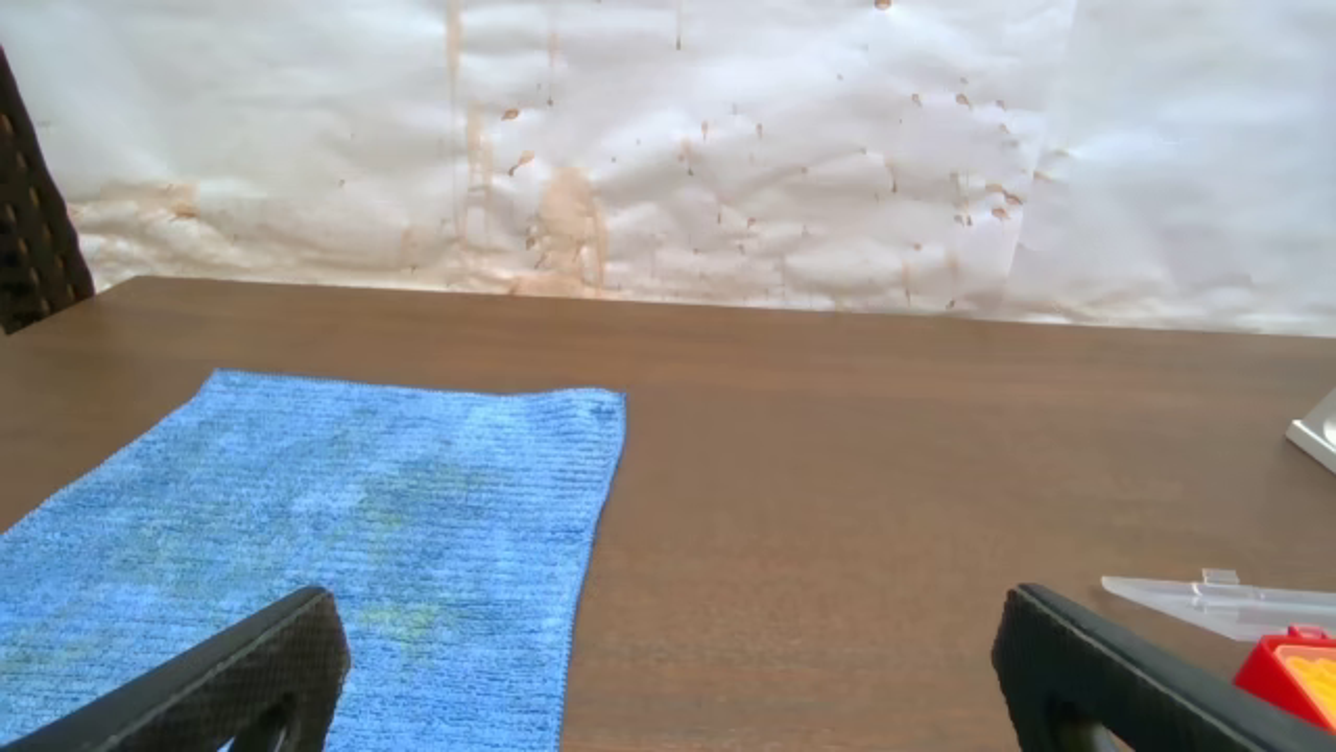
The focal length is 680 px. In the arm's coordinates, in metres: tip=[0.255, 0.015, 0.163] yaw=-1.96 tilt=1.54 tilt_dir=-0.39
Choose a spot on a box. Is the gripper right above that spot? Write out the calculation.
Box: pixel (1293, 667)
Where the gripper would land: below the picture
Offset right in the picture ≈ 0.214 m
Offset up in the picture ≈ 0.097 m
Picture right, in the arm's axes = (cos(yaw), sin(yaw)) = (cos(-1.96), sin(-1.96)) = (-0.379, -0.925)
Picture up, in the arm's axes = (-sin(yaw), cos(yaw)) = (0.925, -0.379)
Move = offset right × picture right + offset up × picture up = 0.214 × (-0.379, -0.925) + 0.097 × (0.925, -0.379) = (0.009, -0.235) m
Target = tip + move = (0.255, 0.015) + (0.009, -0.235) = (0.264, -0.220) m
Distance to move = √(0.009² + (-0.235)²) = 0.235 m
Lined up (within 0.02 m)? 0.235 ≥ 0.02, so no
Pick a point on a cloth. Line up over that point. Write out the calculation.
Cloth: pixel (314, 502)
Where the gripper would land: below the picture
Offset right in the picture ≈ -0.190 m
Offset up in the picture ≈ 0.207 m
Picture right, in the arm's axes = (cos(yaw), sin(yaw)) = (cos(-1.96), sin(-1.96)) = (-0.379, -0.925)
Picture up, in the arm's axes = (-sin(yaw), cos(yaw)) = (0.925, -0.379)
Move = offset right × picture right + offset up × picture up = -0.190 × (-0.379, -0.925) + 0.207 × (0.925, -0.379) = (0.263, 0.097) m
Target = tip + move = (0.255, 0.015) + (0.263, 0.097) = (0.518, 0.112) m
Distance to move = √(0.263² + 0.097²) = 0.280 m
Already lined up (within 0.02 m)? 0.280 ≥ 0.02, so no
